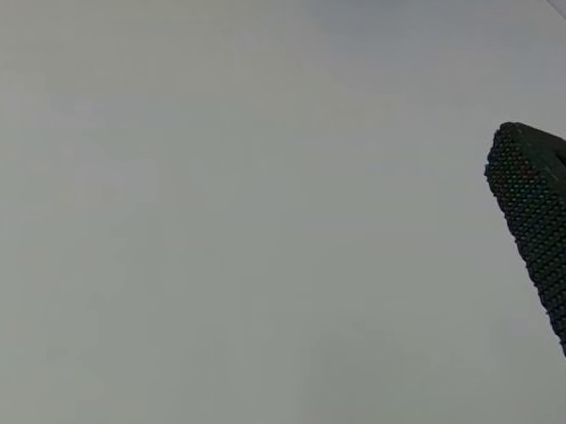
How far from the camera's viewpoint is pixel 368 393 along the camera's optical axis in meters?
0.262

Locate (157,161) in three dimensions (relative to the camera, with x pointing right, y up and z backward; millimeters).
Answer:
(-62, 24, -353)

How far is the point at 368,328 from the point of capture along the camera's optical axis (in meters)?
0.285

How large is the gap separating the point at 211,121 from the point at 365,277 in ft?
0.414

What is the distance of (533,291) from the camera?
30.5cm

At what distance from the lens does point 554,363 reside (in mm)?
280

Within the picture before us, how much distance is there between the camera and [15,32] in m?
0.445

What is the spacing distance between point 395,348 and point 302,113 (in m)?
0.155

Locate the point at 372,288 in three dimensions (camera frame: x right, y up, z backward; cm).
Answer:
(3.3, -3.0, -30.1)

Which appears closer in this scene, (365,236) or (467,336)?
(467,336)

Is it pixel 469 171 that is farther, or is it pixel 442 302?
pixel 469 171

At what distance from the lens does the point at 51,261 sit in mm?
296

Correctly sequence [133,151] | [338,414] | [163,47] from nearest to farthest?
1. [338,414]
2. [133,151]
3. [163,47]

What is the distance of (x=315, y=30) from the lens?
1.529 feet

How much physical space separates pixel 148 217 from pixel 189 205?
2.0 centimetres

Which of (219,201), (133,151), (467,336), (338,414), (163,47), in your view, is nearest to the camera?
(338,414)

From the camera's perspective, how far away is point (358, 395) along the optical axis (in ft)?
0.857

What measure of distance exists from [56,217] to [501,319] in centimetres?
18.5

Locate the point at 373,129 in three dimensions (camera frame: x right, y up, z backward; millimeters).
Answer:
(44, 42, -385)

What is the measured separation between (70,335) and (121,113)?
150mm

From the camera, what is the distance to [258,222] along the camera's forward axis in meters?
0.325

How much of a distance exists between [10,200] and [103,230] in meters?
0.049
